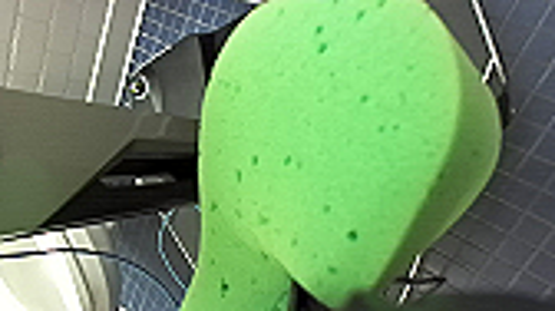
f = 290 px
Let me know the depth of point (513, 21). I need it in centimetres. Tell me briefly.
The camera is separated from point (513, 21) by 54.4 centimeters.
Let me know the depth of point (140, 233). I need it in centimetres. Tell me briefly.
The camera is separated from point (140, 233) by 106.5 centimeters.
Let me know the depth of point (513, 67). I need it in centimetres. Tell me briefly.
The camera is separated from point (513, 67) by 54.9 centimeters.
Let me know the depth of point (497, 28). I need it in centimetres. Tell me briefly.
The camera is separated from point (497, 28) by 55.4 centimeters.
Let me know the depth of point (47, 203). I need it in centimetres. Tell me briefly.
The camera is separated from point (47, 203) by 16.0 centimeters.
